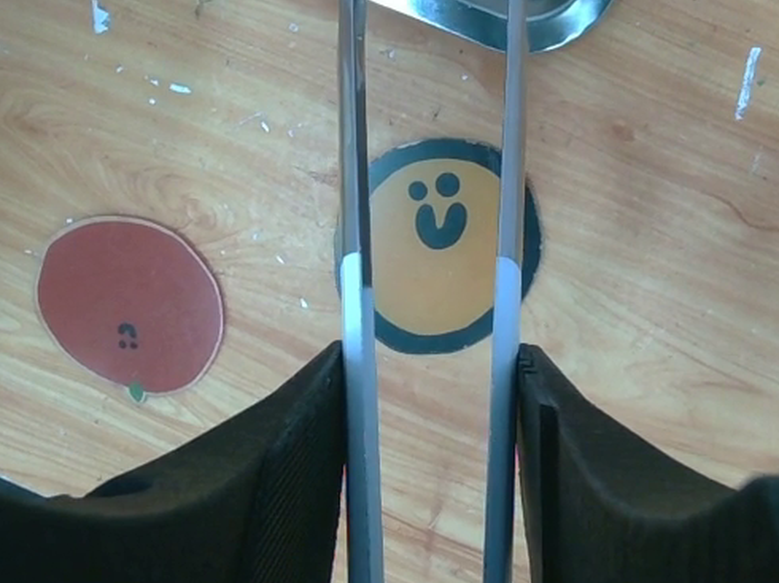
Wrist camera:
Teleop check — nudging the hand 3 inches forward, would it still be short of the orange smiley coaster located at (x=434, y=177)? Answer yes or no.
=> yes
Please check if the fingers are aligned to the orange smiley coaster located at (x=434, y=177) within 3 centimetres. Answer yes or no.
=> no
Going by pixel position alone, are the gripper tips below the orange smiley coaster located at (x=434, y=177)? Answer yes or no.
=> yes
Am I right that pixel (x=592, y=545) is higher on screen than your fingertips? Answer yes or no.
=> no
